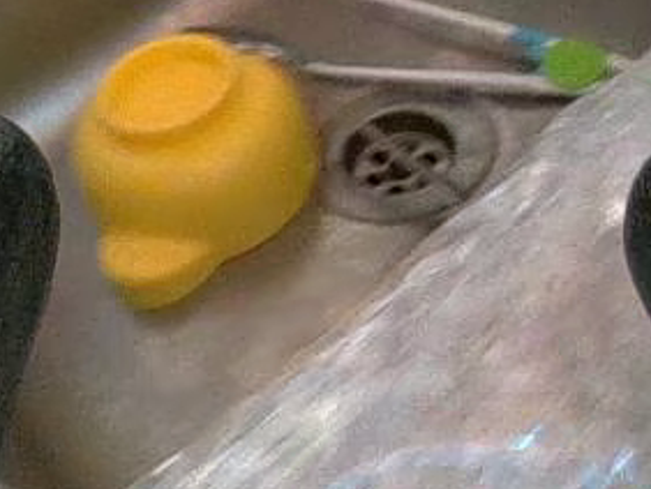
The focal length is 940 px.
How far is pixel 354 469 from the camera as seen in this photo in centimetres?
11.2

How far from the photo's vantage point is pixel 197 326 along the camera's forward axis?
1.214 ft

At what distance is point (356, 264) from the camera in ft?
1.226

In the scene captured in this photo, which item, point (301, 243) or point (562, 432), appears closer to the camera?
point (562, 432)

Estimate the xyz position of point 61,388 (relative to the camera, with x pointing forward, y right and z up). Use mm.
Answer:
(352, -99, -54)

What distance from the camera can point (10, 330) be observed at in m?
0.088

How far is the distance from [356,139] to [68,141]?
135mm

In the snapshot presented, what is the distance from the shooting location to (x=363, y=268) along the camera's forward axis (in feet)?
1.218

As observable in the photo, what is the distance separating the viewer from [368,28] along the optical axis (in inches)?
17.40

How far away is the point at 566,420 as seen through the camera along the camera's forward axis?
115 mm

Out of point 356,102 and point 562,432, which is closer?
point 562,432

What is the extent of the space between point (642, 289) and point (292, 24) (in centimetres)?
37.1

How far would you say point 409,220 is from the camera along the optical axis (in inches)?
14.93

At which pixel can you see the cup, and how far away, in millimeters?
(192,155), 362 millimeters

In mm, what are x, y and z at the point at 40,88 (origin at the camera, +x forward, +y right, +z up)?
(427, -134, 73)

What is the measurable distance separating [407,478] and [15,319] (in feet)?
0.161

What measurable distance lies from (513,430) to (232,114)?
0.897ft
